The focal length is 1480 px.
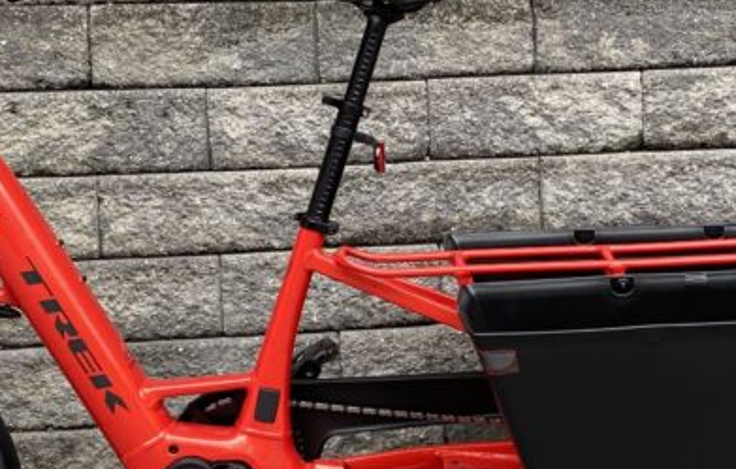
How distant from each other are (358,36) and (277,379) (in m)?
1.15

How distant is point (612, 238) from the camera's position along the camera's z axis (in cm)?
402

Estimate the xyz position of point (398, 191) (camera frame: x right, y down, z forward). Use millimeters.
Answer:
(91, -129, 4464)

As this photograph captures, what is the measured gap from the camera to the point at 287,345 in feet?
12.5

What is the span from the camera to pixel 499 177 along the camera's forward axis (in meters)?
4.48

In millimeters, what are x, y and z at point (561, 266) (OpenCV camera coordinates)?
(457, 76, 3483)

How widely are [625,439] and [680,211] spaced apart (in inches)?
51.6

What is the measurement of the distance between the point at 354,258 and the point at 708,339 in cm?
93

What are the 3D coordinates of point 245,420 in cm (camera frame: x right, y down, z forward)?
(-32, 48, 381)

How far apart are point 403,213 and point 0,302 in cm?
127

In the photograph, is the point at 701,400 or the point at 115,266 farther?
the point at 115,266

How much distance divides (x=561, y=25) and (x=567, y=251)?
109cm

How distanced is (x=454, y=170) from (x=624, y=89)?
564 mm

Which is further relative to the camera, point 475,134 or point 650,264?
point 475,134

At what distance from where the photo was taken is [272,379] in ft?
12.5

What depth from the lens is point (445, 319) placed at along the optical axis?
12.4 feet

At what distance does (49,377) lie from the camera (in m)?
4.44

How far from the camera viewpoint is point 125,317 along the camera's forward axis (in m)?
4.44

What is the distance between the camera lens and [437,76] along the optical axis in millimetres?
4440

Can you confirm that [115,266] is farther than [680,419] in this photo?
Yes

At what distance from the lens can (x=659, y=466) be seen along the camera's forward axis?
343 centimetres
